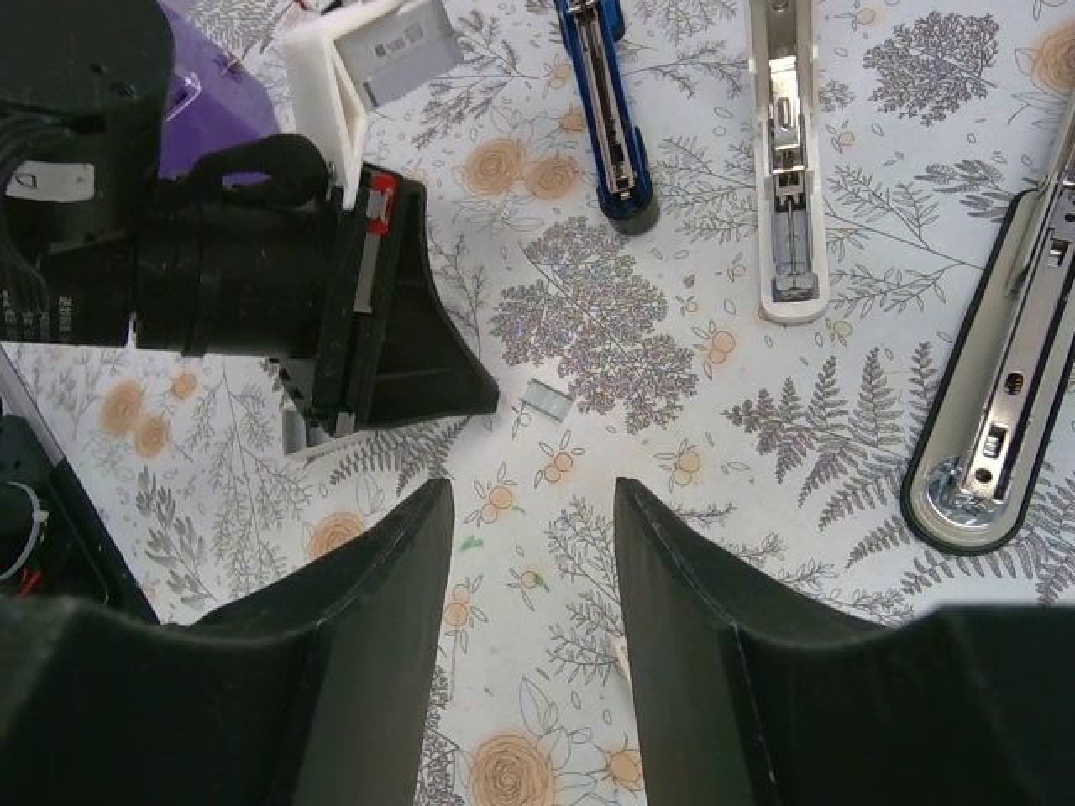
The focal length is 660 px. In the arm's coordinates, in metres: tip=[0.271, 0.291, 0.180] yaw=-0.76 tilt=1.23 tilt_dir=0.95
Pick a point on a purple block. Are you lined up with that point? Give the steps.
Purple block: at (219, 104)
Where the gripper would land if it went straight down: (667, 566)
Gap right in the picture ≈ -0.252 m
Gap up in the picture ≈ 0.284 m
Picture right, in the arm's axes = (cos(yaw), sin(yaw)) = (cos(-0.76), sin(-0.76)) = (0.725, -0.689)
Picture up, in the arm's axes = (-sin(yaw), cos(yaw)) = (0.689, 0.725)
Move = gap right × picture right + gap up × picture up = -0.252 × (0.725, -0.689) + 0.284 × (0.689, 0.725) = (0.013, 0.380) m
Target = tip + move = (0.271, 0.291) + (0.013, 0.380) = (0.284, 0.671) m
Distance to move = √(0.013² + 0.380²) = 0.380 m
Lined up (within 0.02 m)? 0.380 ≥ 0.02, so no
